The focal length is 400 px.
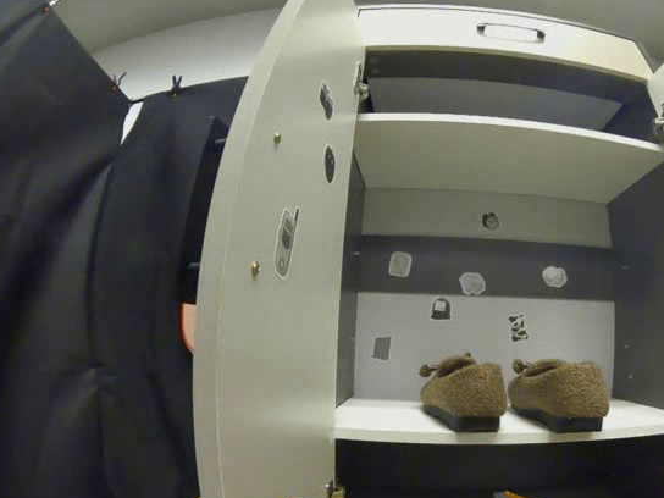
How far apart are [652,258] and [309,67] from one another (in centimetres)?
59.0

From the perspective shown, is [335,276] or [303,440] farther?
[335,276]

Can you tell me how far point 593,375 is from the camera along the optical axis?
0.332 metres

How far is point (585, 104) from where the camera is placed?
0.554m

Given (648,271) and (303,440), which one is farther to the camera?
(648,271)

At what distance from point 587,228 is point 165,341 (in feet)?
3.341

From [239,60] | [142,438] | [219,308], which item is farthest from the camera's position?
[239,60]

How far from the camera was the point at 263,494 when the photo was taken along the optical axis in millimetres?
203

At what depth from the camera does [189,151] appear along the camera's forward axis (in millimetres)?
1062

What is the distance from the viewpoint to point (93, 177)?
0.919 metres

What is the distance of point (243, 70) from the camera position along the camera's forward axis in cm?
114.9

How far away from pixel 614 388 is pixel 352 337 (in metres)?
0.517

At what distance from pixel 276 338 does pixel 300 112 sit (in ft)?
0.651

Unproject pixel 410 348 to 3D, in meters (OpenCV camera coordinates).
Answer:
(0.140, 0.202, 0.669)

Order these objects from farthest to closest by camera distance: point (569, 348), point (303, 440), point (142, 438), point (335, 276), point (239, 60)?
1. point (239, 60)
2. point (142, 438)
3. point (569, 348)
4. point (335, 276)
5. point (303, 440)

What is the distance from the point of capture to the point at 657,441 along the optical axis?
1.191 feet

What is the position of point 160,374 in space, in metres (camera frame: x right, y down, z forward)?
(-0.466, 0.343, 0.913)

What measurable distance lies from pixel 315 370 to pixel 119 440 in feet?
2.678

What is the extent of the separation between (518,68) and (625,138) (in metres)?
0.207

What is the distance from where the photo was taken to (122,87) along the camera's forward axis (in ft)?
3.556

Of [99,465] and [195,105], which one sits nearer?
[99,465]

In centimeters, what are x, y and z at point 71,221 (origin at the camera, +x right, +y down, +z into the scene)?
(-66.1, -11.8, 83.3)

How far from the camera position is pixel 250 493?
0.189 m
